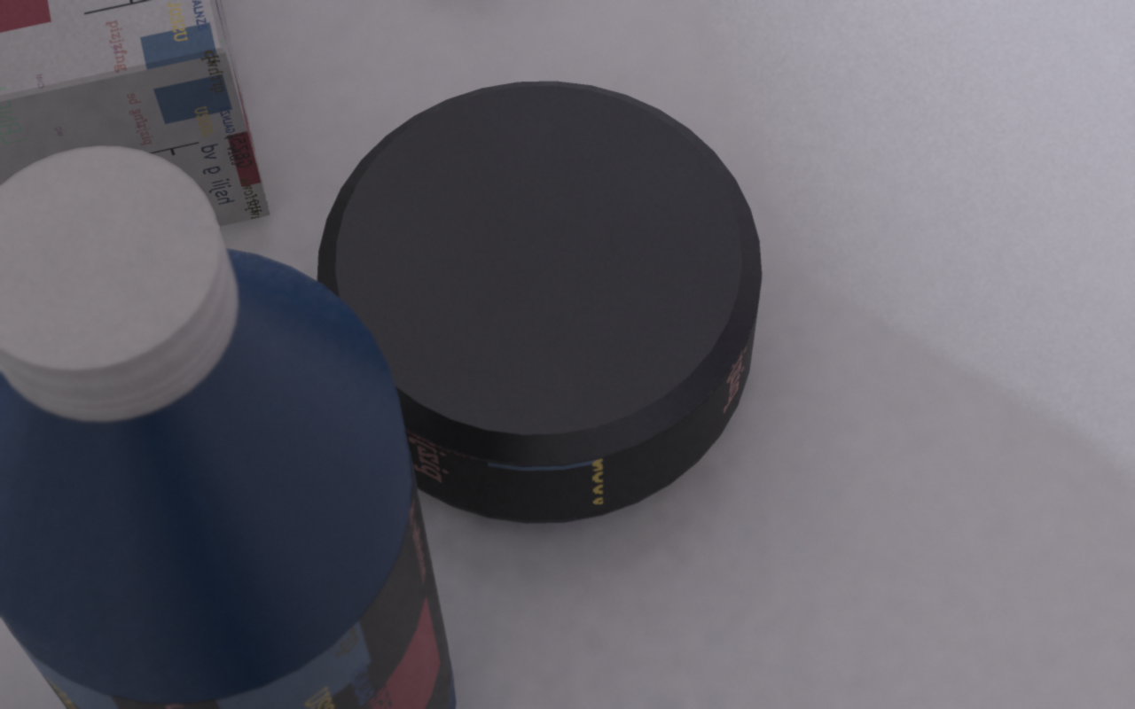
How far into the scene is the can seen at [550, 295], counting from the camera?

381 mm

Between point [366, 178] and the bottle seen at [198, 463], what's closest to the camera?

the bottle seen at [198, 463]

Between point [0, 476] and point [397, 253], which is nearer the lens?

point [0, 476]

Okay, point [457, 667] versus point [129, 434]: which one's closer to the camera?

point [129, 434]

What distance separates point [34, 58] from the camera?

380 mm

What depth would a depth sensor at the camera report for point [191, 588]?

259 mm

